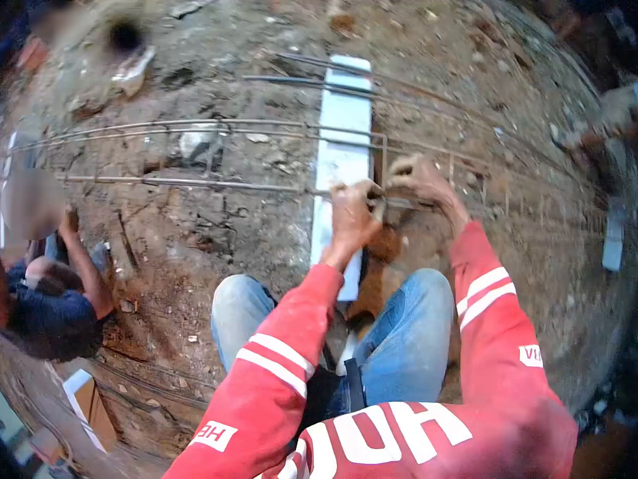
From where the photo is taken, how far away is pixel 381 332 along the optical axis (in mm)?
572

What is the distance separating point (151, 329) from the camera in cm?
74.5

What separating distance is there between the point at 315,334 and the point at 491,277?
0.29 m

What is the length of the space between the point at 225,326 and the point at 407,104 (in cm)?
84.8

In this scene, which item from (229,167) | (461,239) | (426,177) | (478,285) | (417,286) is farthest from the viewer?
(229,167)

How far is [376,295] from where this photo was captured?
0.80m

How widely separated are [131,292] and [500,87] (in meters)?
1.82

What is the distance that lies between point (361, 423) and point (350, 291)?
33.4 cm

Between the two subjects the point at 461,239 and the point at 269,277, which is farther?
the point at 269,277

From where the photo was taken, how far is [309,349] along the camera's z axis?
31.8 centimetres

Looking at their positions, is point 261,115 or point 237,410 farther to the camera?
point 261,115

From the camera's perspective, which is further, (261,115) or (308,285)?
(261,115)

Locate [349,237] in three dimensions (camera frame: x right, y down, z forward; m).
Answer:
(0.052, -0.004, 0.411)

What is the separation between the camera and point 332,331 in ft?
2.71

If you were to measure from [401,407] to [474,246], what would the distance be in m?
0.27

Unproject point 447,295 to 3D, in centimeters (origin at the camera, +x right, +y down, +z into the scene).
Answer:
(28.0, 12.4, 47.4)

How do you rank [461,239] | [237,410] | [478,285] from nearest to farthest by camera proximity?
[237,410] < [478,285] < [461,239]

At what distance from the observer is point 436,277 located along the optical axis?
49.4 centimetres

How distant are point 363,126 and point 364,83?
0.413 feet

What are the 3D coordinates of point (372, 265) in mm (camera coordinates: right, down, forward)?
(174, 86, 778)

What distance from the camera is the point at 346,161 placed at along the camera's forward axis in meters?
0.53

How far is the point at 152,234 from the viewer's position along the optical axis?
70.7 centimetres

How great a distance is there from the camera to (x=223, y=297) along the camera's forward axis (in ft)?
1.40
